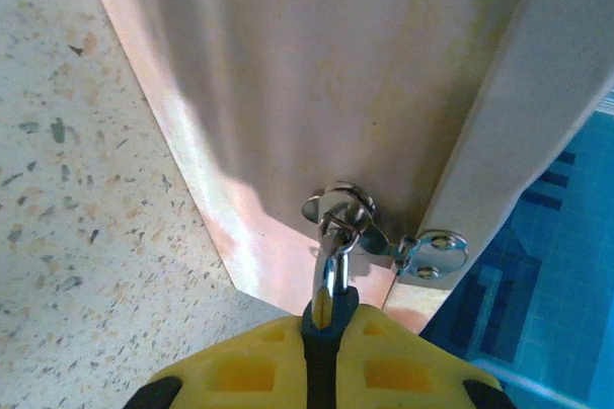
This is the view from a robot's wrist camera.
Input: Give me the in-plane correction for aiming the gripper at the padlock seen at (322, 301). I need it in cm.
Output: Right: 0.0cm; up: 1.4cm.
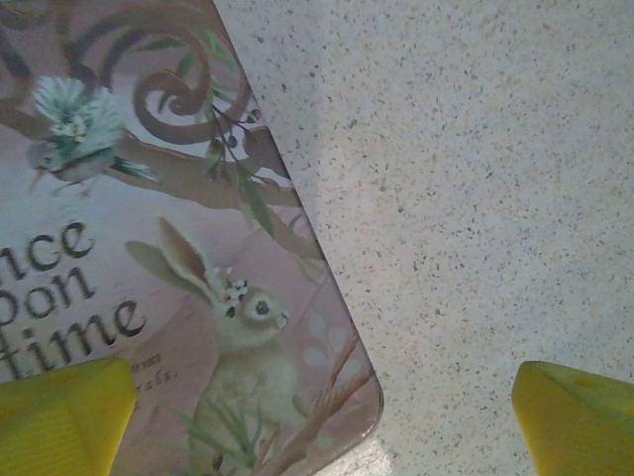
Input: Give me the in-plane correction for aiming the gripper at the tin seen at (150, 249). I need it in cm.
Output: Left: 5.4cm; up: 1.5cm.
